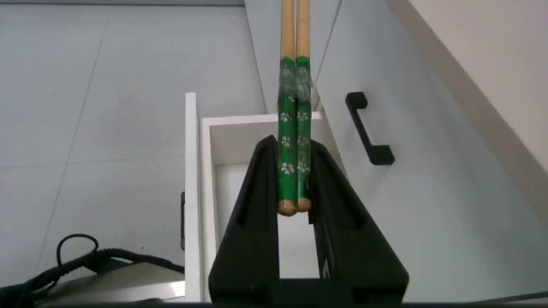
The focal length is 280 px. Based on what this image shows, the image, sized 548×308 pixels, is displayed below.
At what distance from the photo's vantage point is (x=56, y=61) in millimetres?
1282

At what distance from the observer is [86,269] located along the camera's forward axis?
62.9cm

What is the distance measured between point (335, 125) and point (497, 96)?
0.893 ft

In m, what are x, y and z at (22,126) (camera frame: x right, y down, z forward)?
(-0.962, -0.114, 1.078)

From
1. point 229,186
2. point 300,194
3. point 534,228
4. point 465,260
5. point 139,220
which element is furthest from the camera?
point 139,220

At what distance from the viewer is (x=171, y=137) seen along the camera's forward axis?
3.481ft

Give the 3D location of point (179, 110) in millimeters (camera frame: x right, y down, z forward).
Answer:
(-368, -180, 1129)

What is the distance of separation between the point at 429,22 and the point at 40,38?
5.853 ft

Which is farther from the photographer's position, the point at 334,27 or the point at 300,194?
the point at 334,27

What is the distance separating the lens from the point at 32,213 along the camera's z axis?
89.9 centimetres

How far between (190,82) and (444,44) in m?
1.149

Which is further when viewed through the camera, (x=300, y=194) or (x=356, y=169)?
(x=356, y=169)

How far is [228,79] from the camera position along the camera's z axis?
1.228 metres

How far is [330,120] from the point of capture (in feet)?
1.488

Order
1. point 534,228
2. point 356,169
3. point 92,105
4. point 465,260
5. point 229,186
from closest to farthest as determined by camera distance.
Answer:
point 534,228 → point 465,260 → point 356,169 → point 229,186 → point 92,105

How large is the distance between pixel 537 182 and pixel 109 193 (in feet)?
3.465

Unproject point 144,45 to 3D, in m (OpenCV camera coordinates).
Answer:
(-0.612, -0.535, 1.348)

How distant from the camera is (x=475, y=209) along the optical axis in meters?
0.197

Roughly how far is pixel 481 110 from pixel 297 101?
0.429 ft

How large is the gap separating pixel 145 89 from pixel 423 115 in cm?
118.8

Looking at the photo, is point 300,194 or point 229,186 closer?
point 300,194

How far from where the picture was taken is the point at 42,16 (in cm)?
147.1

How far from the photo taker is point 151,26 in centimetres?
143.3
